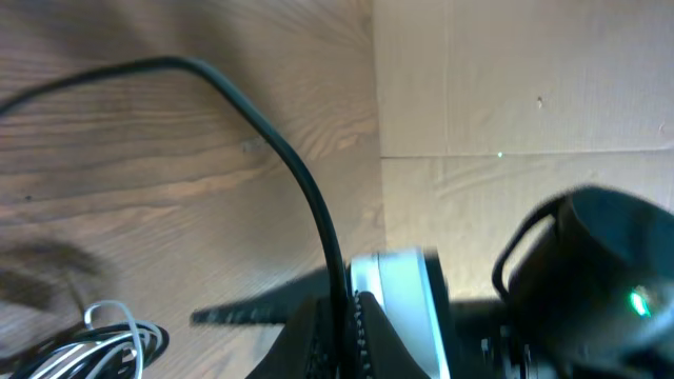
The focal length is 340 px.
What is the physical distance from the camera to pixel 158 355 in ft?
0.968

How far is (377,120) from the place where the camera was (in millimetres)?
877

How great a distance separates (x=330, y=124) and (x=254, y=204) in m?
0.254

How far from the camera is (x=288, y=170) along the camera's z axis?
486mm

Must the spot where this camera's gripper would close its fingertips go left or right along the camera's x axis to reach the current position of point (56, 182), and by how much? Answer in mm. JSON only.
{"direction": "left", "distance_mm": 187}

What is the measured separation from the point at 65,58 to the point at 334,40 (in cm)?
47.1

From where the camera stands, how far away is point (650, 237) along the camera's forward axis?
13.0 cm

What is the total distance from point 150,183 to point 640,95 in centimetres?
85.3

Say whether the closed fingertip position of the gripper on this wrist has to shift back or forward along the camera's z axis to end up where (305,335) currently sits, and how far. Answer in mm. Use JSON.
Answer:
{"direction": "back", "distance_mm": 26}

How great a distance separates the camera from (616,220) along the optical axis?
0.135 m

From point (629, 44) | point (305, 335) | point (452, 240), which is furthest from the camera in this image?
point (452, 240)

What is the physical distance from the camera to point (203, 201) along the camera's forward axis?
0.344 metres

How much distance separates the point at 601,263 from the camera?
0.402 feet

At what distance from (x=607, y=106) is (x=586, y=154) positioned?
0.100 meters

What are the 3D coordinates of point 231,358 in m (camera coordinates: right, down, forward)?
(-0.122, 0.190, 0.384)

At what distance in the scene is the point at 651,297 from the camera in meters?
0.113

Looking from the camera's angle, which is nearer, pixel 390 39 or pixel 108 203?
pixel 108 203

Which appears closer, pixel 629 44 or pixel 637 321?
pixel 637 321

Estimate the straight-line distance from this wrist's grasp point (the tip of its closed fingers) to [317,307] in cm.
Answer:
1.4

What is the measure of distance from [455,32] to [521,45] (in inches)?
5.60

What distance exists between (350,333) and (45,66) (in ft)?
0.863

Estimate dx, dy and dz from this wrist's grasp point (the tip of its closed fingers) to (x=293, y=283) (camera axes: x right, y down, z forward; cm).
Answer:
(-2.1, 1.1, 6.7)

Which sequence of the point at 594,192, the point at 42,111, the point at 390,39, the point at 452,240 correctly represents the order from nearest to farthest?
the point at 594,192, the point at 42,111, the point at 390,39, the point at 452,240

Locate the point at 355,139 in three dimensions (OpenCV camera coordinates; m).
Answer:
(0.034, -0.108, 0.735)

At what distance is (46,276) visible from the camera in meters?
0.221

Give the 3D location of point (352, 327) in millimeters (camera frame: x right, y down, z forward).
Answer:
(3, 33, 82)

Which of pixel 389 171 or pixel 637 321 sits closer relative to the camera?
pixel 637 321
